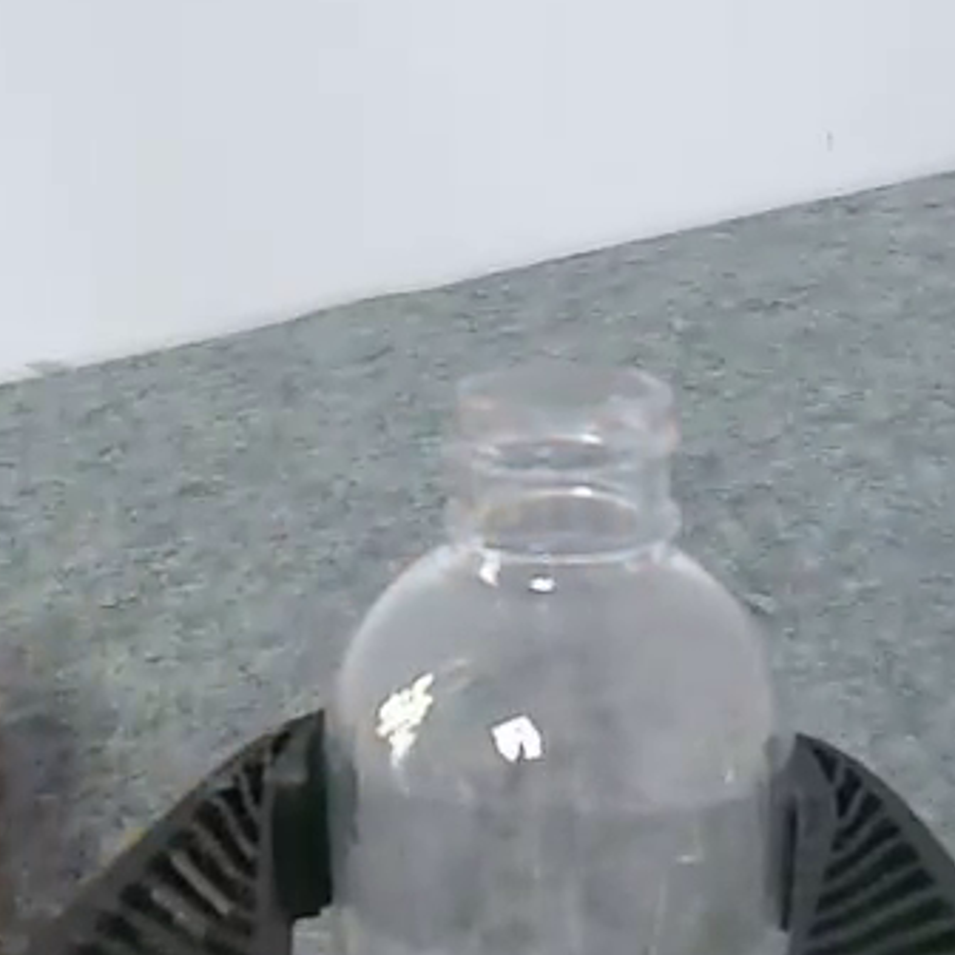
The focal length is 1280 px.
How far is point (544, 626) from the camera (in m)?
0.12
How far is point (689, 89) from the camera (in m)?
0.49
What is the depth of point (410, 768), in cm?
11.4
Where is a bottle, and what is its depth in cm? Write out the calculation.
Pixel: (555, 751)
Opposite edges: (331, 774), (783, 774)
Size in the image = 783 - 331 = 452 px
Actual size ≈ 4.2 cm
Depth = focal length × actual size / size in the image = 1280 × 4.2 / 452 = 11.9 cm
